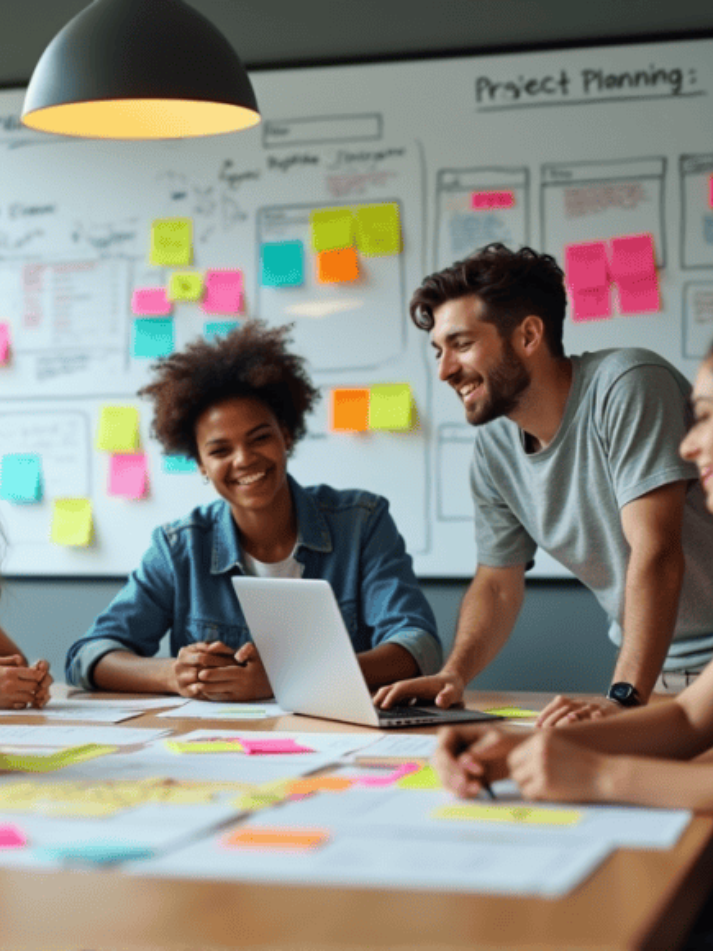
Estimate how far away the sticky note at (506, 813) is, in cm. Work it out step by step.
Endpoints: (432, 811), (581, 818)
Real span ≈ 14.2 cm
Span in the image = √((581 - 432)² + (818 - 811)²) = 149 px
Focal length ≈ 1550 px
Distance = focal length × real span / span in the image = 1550 × 14.2 / 149 = 147.7 cm
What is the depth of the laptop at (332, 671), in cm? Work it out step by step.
Endpoints: (233, 579), (493, 718)
Real span ≈ 42.3 cm
Span in the image = √((493 - 233)² + (718 - 579)²) = 295 px
Distance = focal length × real span / span in the image = 1550 × 42.3 / 295 = 222.3 cm
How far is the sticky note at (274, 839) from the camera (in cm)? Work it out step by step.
Endpoints: (221, 838), (327, 841)
Real span ≈ 9.3 cm
Span in the image = √((327 - 221)² + (841 - 838)²) = 106 px
Distance = focal length × real span / span in the image = 1550 × 9.3 / 106 = 136.0 cm
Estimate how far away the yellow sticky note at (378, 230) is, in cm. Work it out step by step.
Endpoints: (378, 202), (378, 256)
Real span ≈ 13.8 cm
Span in the image = 256 - 202 = 54 px
Distance = focal length × real span / span in the image = 1550 × 13.8 / 54 = 396.1 cm
